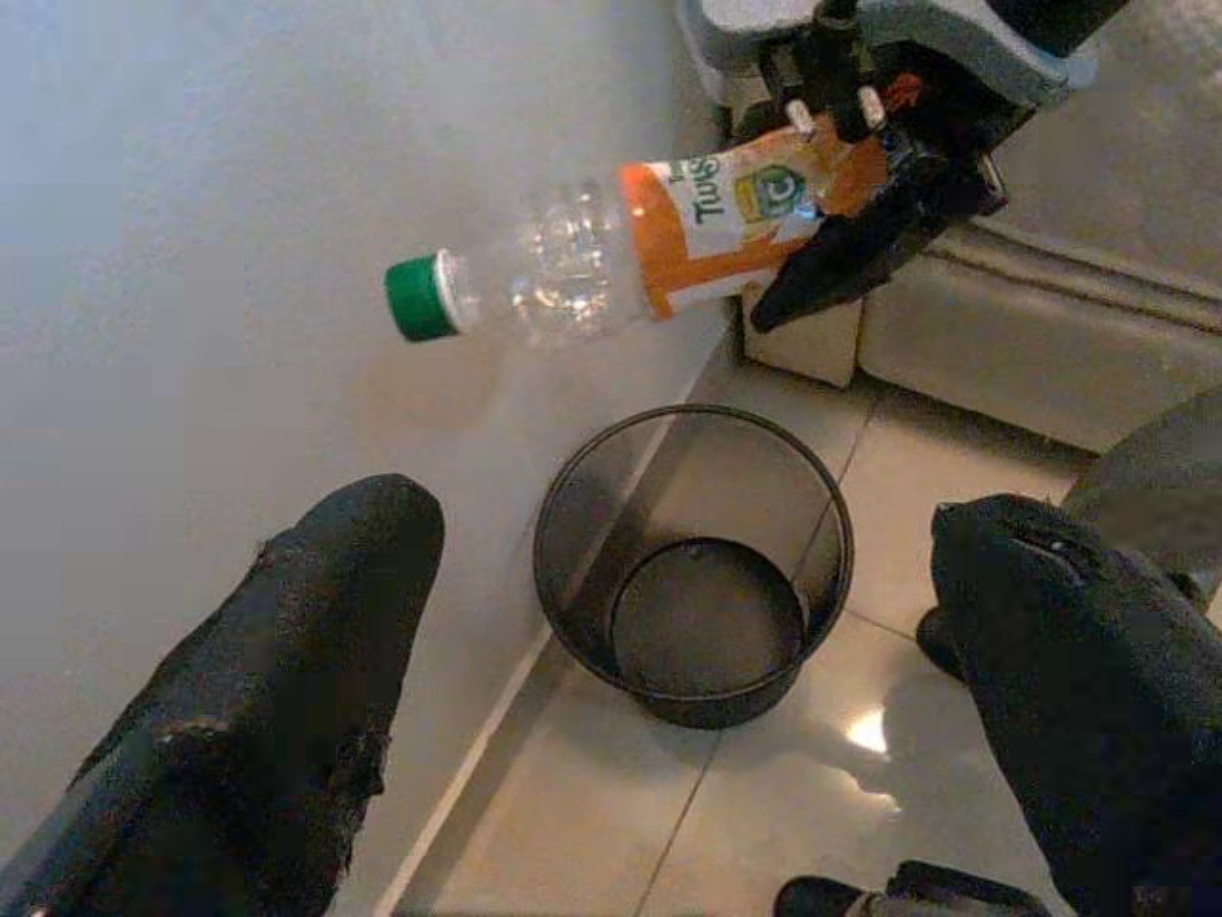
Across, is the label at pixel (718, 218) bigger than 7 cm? no
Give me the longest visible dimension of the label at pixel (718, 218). ~7.8 cm
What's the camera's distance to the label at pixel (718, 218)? ~25.1 cm
